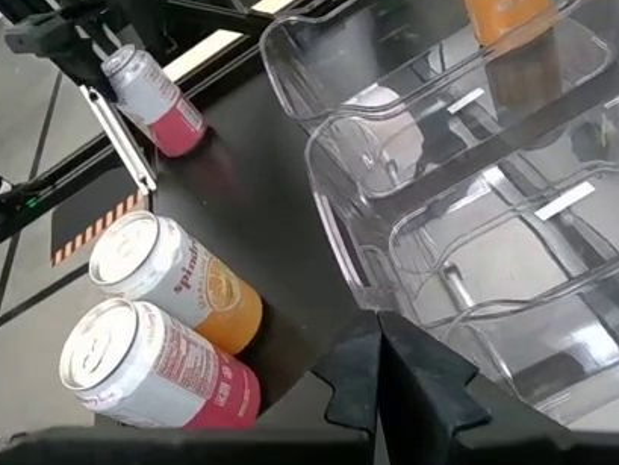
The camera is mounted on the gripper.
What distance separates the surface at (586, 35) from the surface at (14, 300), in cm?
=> Close to 276.8 centimetres.
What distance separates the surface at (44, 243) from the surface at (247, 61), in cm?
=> Close to 247.7 centimetres.
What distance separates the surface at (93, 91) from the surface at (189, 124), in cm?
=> Close to 11.7 centimetres.
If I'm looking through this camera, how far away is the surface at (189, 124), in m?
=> 0.607 metres or so.
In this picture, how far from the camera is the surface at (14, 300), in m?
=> Approximately 2.512 metres.
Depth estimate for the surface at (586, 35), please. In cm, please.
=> It's about 40.3 centimetres away.
